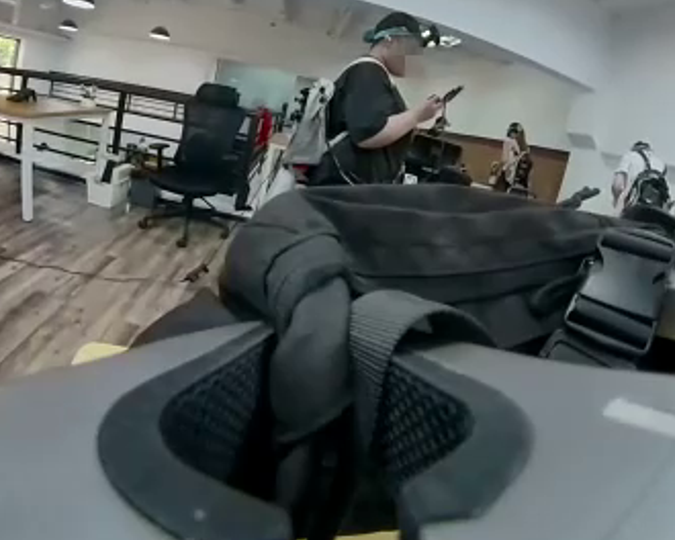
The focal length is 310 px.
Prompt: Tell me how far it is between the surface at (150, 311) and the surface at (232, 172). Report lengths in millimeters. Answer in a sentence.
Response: The segment joining the surface at (150, 311) and the surface at (232, 172) has a length of 1264 millimeters.

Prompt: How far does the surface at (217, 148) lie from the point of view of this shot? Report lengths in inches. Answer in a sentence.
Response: The surface at (217, 148) lies at roughly 85.2 inches from the camera.

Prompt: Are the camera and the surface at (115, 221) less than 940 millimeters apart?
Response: No.

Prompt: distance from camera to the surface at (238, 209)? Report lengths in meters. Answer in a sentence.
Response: From the viewpoint of this photo, the surface at (238, 209) is 2.739 meters away.

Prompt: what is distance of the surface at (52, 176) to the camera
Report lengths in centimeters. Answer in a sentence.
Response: From the viewpoint of this photo, the surface at (52, 176) is 223.6 centimeters away.

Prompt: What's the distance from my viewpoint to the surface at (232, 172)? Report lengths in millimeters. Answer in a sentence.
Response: The camera sees the surface at (232, 172) at a depth of 2243 millimeters.

